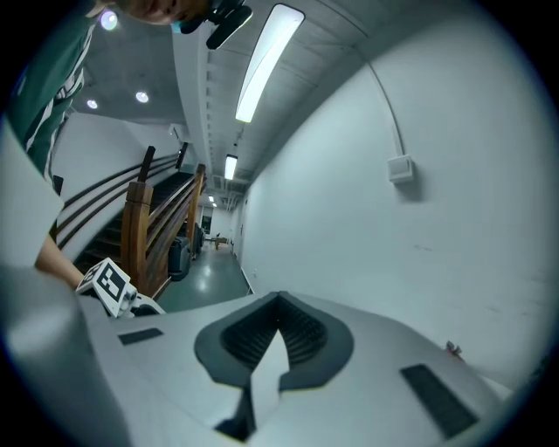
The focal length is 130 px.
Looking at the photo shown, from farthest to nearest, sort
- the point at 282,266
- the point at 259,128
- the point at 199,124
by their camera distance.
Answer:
the point at 259,128, the point at 199,124, the point at 282,266

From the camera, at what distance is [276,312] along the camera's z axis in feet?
0.32

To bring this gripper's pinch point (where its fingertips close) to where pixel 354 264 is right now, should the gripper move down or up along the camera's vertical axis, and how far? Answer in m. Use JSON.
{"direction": "down", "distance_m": 0.117}

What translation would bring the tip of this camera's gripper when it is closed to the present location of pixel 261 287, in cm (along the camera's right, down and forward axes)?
(-24.1, 73.8, 149.1)

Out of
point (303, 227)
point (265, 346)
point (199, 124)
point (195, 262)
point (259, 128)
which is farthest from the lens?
point (195, 262)

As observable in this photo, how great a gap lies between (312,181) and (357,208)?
1.489ft

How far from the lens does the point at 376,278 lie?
0.42 metres

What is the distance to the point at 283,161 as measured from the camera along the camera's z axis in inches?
59.36

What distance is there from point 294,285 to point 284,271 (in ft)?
0.67

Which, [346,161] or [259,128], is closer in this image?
[346,161]

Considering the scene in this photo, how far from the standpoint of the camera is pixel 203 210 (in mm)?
4143

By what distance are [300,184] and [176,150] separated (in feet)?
16.44

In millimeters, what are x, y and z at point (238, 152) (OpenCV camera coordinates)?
(-881, -1552, 2490)

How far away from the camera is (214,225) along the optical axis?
436.9cm

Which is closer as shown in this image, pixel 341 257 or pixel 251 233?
pixel 341 257

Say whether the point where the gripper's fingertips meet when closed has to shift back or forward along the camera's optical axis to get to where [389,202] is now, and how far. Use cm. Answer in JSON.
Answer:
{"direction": "forward", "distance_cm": 31.0}

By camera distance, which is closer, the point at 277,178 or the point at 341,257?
the point at 341,257

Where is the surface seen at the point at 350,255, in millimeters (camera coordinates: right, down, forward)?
(321, 135, 560)

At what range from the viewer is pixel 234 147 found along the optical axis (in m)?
2.31

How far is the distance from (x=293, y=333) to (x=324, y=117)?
1237mm

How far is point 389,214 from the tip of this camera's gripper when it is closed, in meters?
0.53

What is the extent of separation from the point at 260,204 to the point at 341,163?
5.461 ft

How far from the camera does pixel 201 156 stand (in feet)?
7.66

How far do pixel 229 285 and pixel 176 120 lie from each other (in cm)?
448.8

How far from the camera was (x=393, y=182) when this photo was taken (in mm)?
408

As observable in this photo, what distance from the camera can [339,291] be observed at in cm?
57.5

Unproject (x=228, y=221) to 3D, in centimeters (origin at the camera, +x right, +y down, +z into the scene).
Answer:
(-190.7, -17.6, 460.2)
